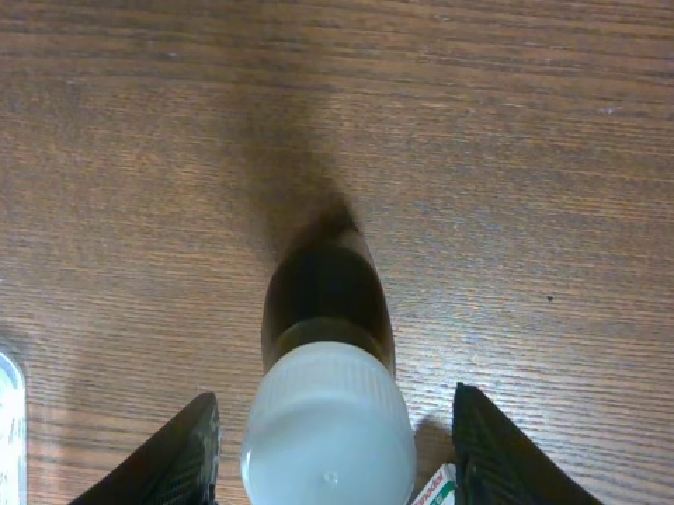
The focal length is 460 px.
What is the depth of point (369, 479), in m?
0.073
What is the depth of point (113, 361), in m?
0.196
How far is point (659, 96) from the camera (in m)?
0.171
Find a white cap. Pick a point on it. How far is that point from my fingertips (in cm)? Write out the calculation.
Where the fingertips would meet: pixel (316, 418), depth: about 9.5 cm
White cap: pixel (329, 442), depth: about 7.3 cm
Ahead = object depth - fingertip depth = 7.3 - 9.5 = -2.2 cm
Right of the fingertips: about 0.2 cm
Down from the fingertips: about -0.4 cm
Total distance = sqrt(ahead^2 + right^2 + down^2) = sqrt((-2.2)^2 + 0.2^2 + (-0.4)^2) = 2.2 cm
